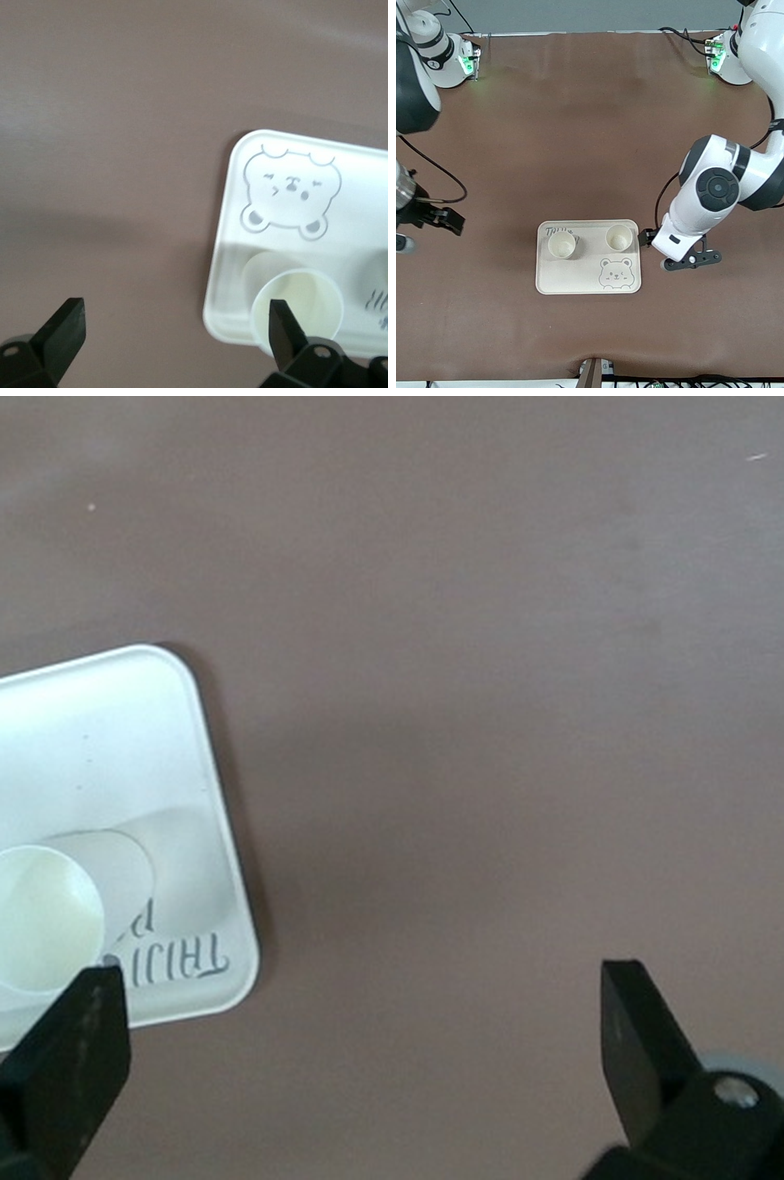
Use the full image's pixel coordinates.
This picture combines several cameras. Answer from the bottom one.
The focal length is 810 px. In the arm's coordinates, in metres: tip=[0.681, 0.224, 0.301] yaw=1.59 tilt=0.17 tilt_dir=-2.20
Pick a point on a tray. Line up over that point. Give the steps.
Tray: at (59, 733)
Spot straight below the gripper: (462, 780)
Gap right in the image ≈ -0.241 m
Gap up in the image ≈ 0.029 m
Image right, in the arm's axes = (cos(yaw), sin(yaw)) = (cos(1.59), sin(1.59)) = (-0.019, 1.000)
Image up, in the arm's axes = (-sin(yaw), cos(yaw)) = (-1.000, -0.019)
Move = gap right * image right + gap up * image up = -0.241 * (-0.019, 1.000) + 0.029 * (-1.000, -0.019) = (-0.024, -0.242) m
Target = tip + move = (0.681, 0.224) + (-0.024, -0.242) = (0.657, -0.018) m
Distance to move = sqrt((-0.024)^2 + (-0.242)^2) = 0.243 m
Lined up already (within 0.02 m)? 0.243 >= 0.02, so no
